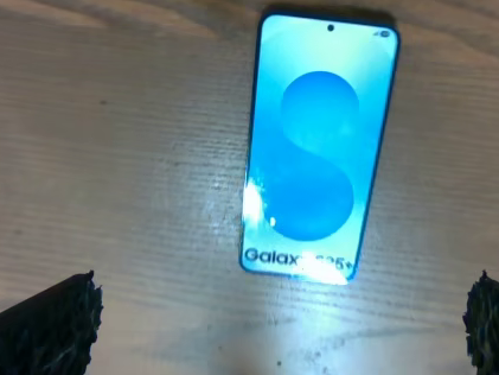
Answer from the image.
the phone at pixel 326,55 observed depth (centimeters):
20
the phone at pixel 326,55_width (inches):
3
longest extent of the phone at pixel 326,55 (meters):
0.16
